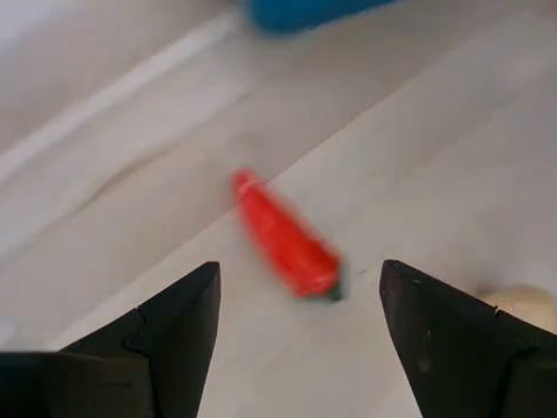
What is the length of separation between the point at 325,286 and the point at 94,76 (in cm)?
16.2

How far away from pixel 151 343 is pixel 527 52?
29.4 cm

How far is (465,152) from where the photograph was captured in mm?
242

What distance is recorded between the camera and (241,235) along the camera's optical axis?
20.8cm

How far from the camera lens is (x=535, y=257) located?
0.25 metres

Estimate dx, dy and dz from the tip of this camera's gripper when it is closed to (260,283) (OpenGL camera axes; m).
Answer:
(-0.014, -0.022, -0.100)

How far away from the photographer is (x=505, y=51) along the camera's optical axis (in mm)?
252

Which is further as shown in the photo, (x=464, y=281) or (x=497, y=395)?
(x=464, y=281)

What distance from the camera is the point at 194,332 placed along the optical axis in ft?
0.32

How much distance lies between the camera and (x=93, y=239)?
190 mm

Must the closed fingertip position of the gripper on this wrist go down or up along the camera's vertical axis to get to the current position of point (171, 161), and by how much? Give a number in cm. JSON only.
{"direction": "up", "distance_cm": 4.6}

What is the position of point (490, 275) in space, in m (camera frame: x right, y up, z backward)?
(0.133, -0.042, -0.243)

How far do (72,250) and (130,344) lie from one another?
0.492 feet

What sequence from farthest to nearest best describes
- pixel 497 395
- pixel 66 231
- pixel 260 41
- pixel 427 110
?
pixel 427 110
pixel 260 41
pixel 66 231
pixel 497 395

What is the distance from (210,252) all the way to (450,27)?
0.20 metres

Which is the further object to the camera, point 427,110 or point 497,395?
point 427,110

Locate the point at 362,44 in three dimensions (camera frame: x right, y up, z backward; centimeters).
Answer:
(5.0, 9.9, -22.9)

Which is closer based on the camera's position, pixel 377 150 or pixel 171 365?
pixel 171 365

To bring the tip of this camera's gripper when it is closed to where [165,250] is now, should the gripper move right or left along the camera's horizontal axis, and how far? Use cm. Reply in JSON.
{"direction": "left", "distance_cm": 6.5}

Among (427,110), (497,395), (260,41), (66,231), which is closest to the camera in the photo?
(497,395)

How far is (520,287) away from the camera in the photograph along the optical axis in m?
0.25

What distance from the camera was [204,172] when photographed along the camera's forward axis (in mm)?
204

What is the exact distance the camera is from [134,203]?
0.20 m

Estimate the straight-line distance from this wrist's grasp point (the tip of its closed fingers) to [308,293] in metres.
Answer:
0.08

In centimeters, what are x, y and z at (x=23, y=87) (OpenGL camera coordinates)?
(-13.1, 6.2, -18.5)

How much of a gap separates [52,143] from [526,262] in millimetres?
291

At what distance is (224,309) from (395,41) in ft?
0.62
